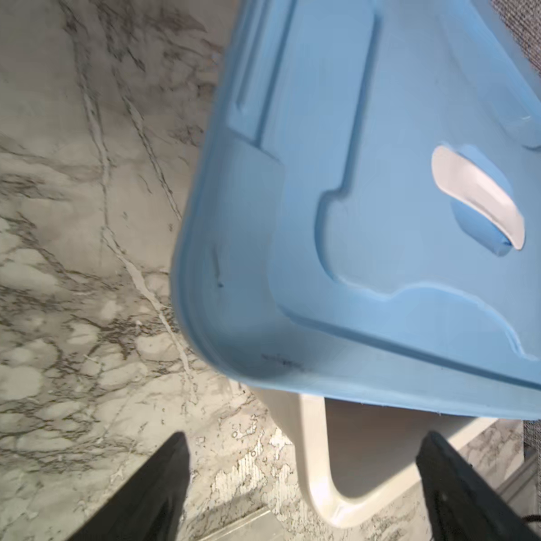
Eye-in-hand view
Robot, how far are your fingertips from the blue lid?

7.7 centimeters

